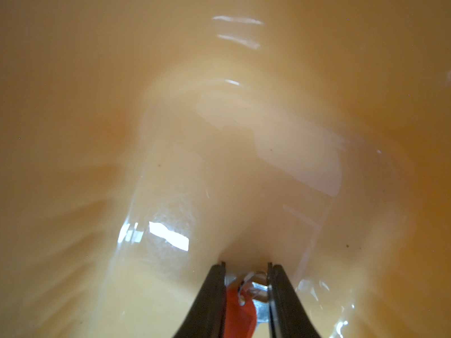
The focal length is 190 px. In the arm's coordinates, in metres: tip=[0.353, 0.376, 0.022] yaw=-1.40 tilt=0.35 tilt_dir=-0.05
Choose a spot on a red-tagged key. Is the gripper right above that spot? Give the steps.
Red-tagged key: pixel (241, 310)
Going straight down, the gripper lands at: (251, 268)
Offset right in the picture ≈ -0.006 m
Offset up in the picture ≈ -0.015 m
Picture right, in the arm's axes = (cos(yaw), sin(yaw)) = (cos(-1.40), sin(-1.40)) = (0.170, -0.985)
Picture up, in the arm's axes = (-sin(yaw), cos(yaw)) = (0.985, 0.170)
Move = offset right × picture right + offset up × picture up = -0.006 × (0.170, -0.985) + (-0.015) × (0.985, 0.170) = (-0.016, 0.003) m
New position = tip + move = (0.353, 0.376) + (-0.016, 0.003) = (0.337, 0.379) m
Length of the move = √((-0.016)² + 0.003²) = 0.016 m
Lined up (within 0.02 m)? 0.016 < 0.02, so yes
